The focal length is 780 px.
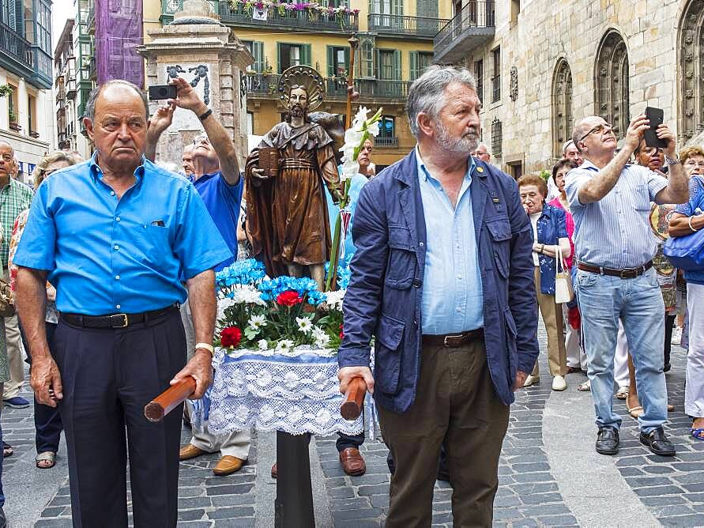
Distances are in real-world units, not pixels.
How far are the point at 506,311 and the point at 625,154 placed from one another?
7.53ft

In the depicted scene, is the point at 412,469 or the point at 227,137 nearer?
the point at 412,469

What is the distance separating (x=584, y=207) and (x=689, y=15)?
515 inches

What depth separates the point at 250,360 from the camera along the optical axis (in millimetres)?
3826

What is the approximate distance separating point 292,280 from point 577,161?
427cm

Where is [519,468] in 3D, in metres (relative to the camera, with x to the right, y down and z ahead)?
(1.08, 1.32, 5.00)

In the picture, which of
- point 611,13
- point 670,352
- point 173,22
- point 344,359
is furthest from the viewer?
point 611,13

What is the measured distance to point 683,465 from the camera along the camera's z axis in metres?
4.97

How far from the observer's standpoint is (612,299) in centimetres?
523

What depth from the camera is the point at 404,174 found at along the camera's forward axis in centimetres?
310

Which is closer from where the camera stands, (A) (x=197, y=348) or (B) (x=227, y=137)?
(A) (x=197, y=348)

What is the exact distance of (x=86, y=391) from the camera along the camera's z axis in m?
3.03

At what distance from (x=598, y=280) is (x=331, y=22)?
4106 cm

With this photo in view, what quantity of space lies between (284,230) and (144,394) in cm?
219

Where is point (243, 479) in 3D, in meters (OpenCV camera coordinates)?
(-0.68, 1.36, 4.91)

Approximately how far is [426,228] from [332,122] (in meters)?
2.37

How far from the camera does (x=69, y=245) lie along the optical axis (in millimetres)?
3081

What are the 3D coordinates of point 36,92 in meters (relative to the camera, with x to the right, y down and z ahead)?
(-14.22, -7.75, 35.18)

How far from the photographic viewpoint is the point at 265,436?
594cm

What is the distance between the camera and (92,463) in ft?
10.1

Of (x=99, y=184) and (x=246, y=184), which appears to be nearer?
(x=99, y=184)

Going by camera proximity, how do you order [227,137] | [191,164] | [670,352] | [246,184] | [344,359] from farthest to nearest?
[670,352], [191,164], [246,184], [227,137], [344,359]

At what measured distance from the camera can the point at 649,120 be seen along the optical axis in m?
4.86
